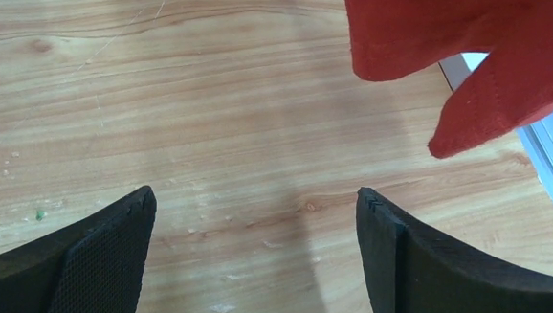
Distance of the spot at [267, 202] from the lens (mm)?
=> 202 mm
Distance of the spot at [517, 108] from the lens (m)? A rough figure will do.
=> 0.10 m
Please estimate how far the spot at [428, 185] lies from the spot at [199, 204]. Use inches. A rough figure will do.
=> 5 in
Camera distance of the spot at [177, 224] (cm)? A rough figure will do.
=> 19 cm
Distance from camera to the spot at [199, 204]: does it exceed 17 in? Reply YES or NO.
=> NO
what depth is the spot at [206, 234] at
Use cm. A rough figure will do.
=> 19 cm
